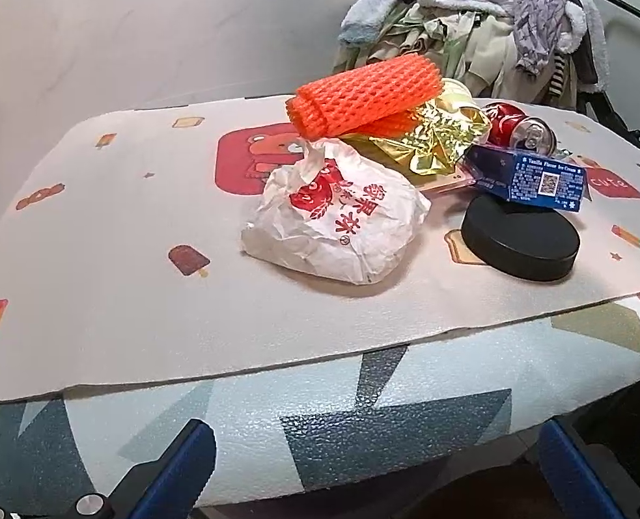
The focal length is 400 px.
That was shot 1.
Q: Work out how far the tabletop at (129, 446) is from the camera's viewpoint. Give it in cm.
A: Approx. 16.5 centimetres.
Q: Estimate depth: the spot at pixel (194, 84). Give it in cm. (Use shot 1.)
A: Approx. 110.7 centimetres.
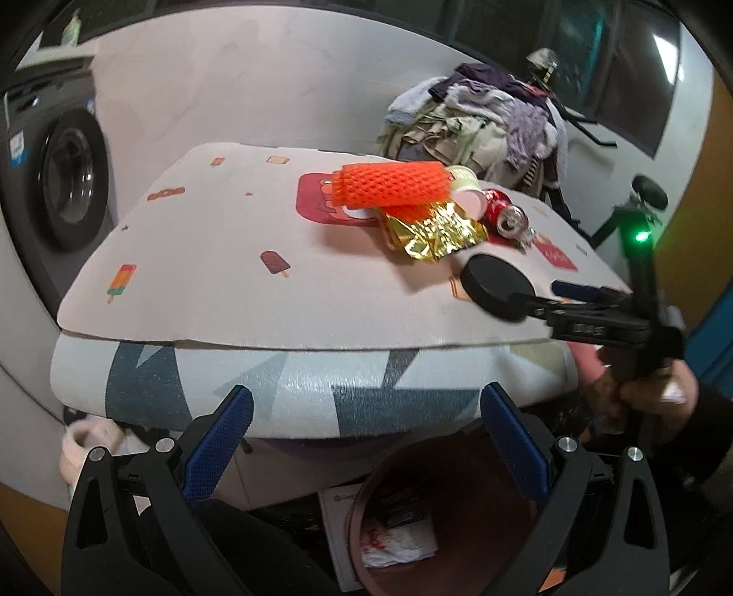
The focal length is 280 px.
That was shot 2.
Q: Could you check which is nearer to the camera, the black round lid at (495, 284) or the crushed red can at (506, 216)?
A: The black round lid.
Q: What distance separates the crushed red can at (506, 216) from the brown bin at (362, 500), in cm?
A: Approx. 43.3 centimetres.
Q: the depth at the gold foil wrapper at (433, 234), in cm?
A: Approx. 28.2 centimetres.
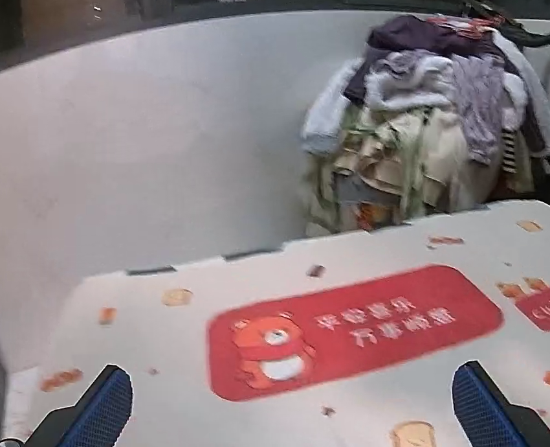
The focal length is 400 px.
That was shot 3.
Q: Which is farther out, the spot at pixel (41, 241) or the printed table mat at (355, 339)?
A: The spot at pixel (41, 241).
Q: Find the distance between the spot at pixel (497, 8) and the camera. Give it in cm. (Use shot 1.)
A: Approx. 82.1 centimetres.
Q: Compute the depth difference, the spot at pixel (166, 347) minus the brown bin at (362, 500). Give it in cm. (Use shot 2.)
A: Approx. -8.4 centimetres.
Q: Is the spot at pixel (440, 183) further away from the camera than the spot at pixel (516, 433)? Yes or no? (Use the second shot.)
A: Yes.
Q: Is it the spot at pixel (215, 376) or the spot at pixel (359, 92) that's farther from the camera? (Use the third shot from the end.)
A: The spot at pixel (359, 92).
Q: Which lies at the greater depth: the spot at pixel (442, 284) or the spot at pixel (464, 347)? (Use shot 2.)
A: The spot at pixel (442, 284).
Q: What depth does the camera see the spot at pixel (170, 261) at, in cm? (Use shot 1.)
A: Approx. 26.8 centimetres.
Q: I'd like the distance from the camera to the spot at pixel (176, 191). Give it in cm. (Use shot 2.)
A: Approx. 32.7 centimetres.
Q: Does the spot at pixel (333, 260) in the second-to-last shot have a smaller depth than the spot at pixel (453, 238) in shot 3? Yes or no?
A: Yes.
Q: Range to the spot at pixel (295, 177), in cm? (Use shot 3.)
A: Approx. 142.2 centimetres.
